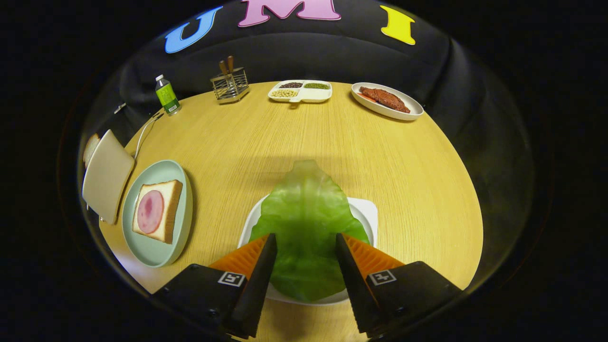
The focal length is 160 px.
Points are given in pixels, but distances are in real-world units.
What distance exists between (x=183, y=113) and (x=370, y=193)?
0.627 m

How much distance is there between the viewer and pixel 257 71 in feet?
1.477

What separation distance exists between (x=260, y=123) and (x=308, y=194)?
0.716 feet

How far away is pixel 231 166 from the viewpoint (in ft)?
0.713

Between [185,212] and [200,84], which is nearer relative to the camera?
[185,212]

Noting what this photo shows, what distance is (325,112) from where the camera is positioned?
310mm

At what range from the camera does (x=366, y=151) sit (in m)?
0.234

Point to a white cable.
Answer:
(138, 145)

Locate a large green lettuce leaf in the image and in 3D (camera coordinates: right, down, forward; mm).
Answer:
(304,213), at (-4, 41, 147)

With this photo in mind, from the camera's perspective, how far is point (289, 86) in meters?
0.382

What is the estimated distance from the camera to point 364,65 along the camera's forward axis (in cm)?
42.3

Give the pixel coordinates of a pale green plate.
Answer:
(142, 247)

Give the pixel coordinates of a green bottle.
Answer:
(166,95)

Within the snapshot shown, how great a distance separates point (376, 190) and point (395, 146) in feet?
0.397

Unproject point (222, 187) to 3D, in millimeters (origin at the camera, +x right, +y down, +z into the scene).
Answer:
(-119, 17, 194)

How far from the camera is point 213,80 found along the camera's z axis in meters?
0.284

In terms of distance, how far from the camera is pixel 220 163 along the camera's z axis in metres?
0.222

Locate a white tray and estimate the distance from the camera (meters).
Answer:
[365,211], 0.166 meters

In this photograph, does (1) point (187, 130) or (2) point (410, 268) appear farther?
(1) point (187, 130)

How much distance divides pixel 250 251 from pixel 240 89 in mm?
468

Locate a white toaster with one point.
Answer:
(107,175)

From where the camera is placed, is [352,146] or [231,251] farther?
[352,146]

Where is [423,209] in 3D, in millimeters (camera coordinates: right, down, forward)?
(160, 50, 169)
